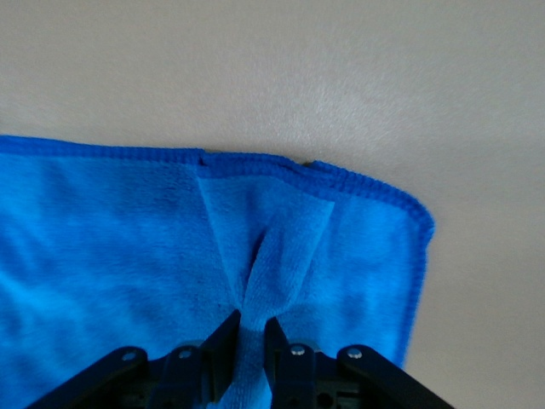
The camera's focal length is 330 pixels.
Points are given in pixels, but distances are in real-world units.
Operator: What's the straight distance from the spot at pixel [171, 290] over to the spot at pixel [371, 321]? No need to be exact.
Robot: I get 100 millimeters.
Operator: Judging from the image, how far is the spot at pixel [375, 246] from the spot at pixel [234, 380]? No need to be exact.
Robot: My estimate is 85 millimeters.
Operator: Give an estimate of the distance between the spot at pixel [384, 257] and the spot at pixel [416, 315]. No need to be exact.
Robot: Best guess: 39 millimeters.
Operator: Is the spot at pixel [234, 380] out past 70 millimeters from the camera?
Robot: yes
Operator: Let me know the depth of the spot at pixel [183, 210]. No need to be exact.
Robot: Around 155 millimeters.
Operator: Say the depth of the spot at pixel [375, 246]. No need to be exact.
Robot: Looks like 155 millimeters.
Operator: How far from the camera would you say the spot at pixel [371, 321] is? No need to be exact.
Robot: That's 161 millimeters.
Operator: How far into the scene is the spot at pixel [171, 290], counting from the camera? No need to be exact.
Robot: About 162 millimeters.
